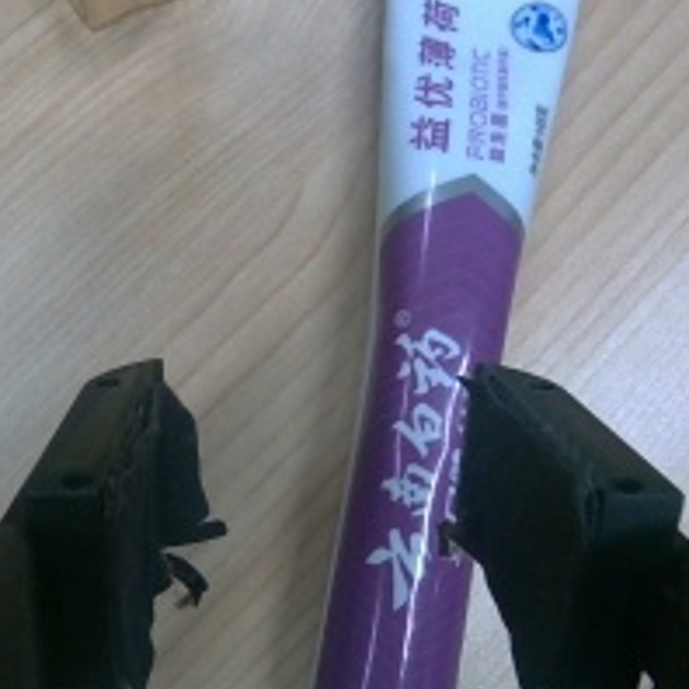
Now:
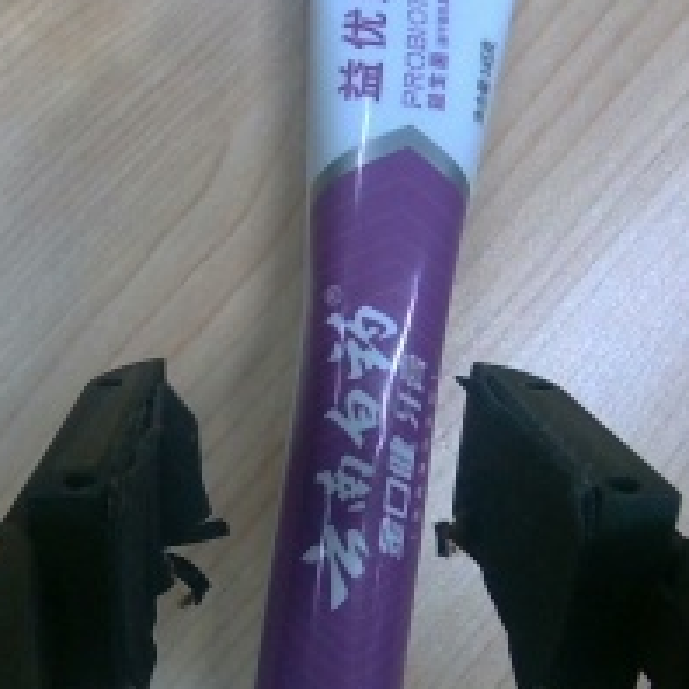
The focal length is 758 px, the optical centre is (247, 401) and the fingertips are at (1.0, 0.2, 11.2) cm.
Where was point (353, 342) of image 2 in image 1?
[420, 361]
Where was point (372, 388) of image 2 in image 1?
[437, 402]
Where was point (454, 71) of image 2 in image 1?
[512, 129]
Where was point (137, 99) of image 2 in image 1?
[223, 146]
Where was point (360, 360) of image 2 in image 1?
[426, 377]
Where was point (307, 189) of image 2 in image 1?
[378, 227]
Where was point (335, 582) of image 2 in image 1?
[398, 584]
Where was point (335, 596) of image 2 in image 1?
[398, 598]
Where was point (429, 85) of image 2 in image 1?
[491, 140]
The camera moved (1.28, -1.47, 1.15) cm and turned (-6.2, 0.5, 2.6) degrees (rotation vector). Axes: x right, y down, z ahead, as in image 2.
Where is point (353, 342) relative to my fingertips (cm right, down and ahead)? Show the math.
In image 1: (420, 361)
Lens distortion: small
Without the rotation = (420, 361) rotated by (6.2, -0.5, -2.6) degrees = (411, 270)
Shift in y = 270 − 342 = -72 px
Pixels from centre = 270 − 401 = -131 px
Depth = (focal length × move down − pixels from centre × move ahead) ÷ shift = (758 × (-1.47) − (-131) × 1.15) ÷ (-72) = (-1114.26 − (-150.65)) ÷ (-72) = -963.61 ÷ (-72) = 13.4 cm
Right of the camera = (x − centre x) × depth ÷ focal length = (353 − 247) × 13.4 ÷ 758 = 1.9 cm
Down from the camera = (y − centre y) × depth ÷ focal length = (342 − 401) × 13.4 ÷ 758 = -1.0 cm
Offset = (right, down, depth) − fingertips = (1.9, -1.0, 13.4) − (1.0, 0.2, 11.2) = (0.9, -1.2, 2.2) cm
Would the fingertips close on that exact spot? no
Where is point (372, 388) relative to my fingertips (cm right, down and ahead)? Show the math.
In image 1: (437, 402)
Lens distortion: small
Without the rotation = (437, 402) rotated by (6.2, -0.5, -2.6) degrees = (429, 311)
Shift in y = 311 − 388 = -77 px
Pixels from centre = 311 − 401 = -90 px
Depth = (focal length × move down − pixels from centre × move ahead) ÷ shift = (758 × (-1.47) − (-90) × 1.15) ÷ (-77) = (-1114.26 − (-103.5)) ÷ (-77) = -1010.76 ÷ (-77) = 13.1 cm
Right of the camera = (x − centre x) × depth ÷ focal length = (372 − 247) × 13.1 ÷ 758 = 2.2 cm
Down from the camera = (y − centre y) × depth ÷ focal length = (388 − 401) × 13.1 ÷ 758 = -0.2 cm
Offset = (right, down, depth) − fingertips = (2.2, -0.2, 13.1) − (1.0, 0.2, 11.2) = (1.2, -0.4, 1.9) cm
Would the fingertips close on that exact spot? no
